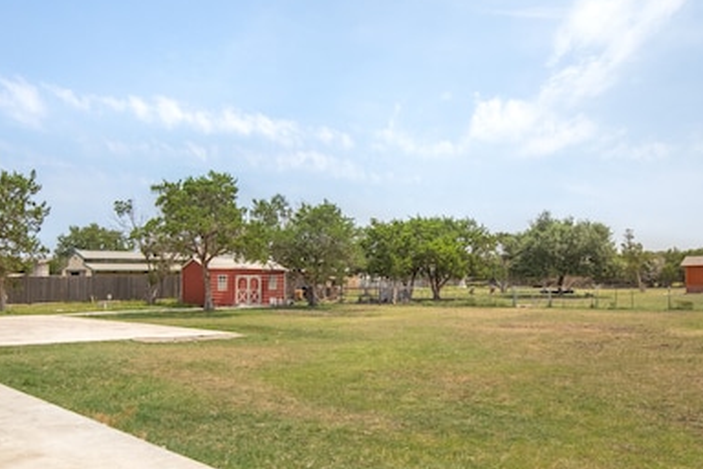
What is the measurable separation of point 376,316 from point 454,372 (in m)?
16.7

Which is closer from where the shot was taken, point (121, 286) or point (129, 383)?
point (129, 383)

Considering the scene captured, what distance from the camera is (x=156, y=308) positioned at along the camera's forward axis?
32.2 m

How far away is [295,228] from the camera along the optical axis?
33.6m

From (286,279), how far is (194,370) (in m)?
28.0

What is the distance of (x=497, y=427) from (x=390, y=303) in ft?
111

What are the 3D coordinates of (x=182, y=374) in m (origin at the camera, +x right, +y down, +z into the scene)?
(-2.85, 2.36, 10.11)

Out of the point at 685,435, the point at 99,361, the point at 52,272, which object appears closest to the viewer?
the point at 685,435

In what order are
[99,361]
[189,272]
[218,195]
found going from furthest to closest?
[189,272] > [218,195] > [99,361]

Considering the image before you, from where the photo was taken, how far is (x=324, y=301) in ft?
133

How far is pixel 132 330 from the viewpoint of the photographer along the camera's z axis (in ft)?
61.6

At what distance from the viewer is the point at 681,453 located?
5.54 m

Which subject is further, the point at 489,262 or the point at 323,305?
the point at 489,262

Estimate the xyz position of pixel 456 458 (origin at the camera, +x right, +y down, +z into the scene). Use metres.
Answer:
(0.92, 1.97, 5.29)

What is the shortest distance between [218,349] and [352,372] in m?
4.69

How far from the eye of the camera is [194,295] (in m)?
35.7

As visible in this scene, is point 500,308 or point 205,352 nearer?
point 205,352

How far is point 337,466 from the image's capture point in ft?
16.5

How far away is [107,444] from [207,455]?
0.98 m

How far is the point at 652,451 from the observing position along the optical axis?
18.3ft

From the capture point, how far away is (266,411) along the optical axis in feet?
23.8

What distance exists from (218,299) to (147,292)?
7.89m

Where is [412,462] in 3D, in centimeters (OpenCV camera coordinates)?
(52, 196, 517)
